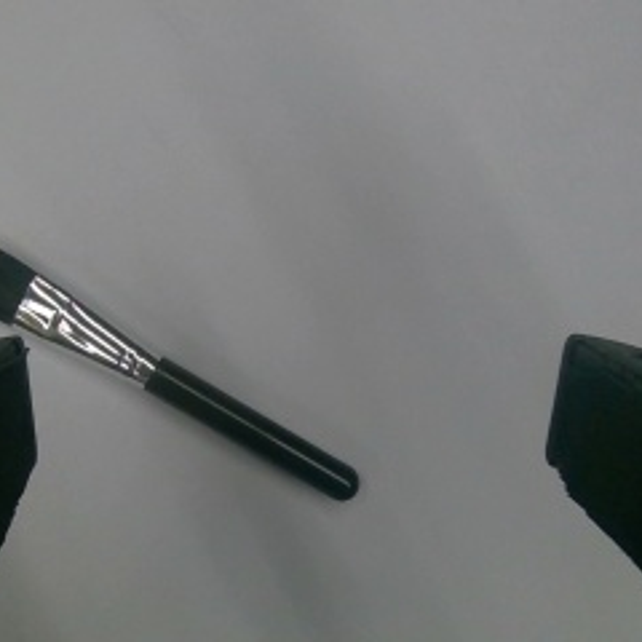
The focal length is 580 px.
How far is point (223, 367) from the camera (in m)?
0.190
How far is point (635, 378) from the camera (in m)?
0.075
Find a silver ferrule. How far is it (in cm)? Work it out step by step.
Pixel: (54, 316)
Edges: (25, 299), (154, 364)
Apparent size = √((154 - 25)² + (364 - 299)²) = 144 px
Real size ≈ 4.4 cm
Distance from the camera = focal length · real size / apparent size = 580 · 4.4 / 144 = 17.7 cm
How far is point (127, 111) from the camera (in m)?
0.193
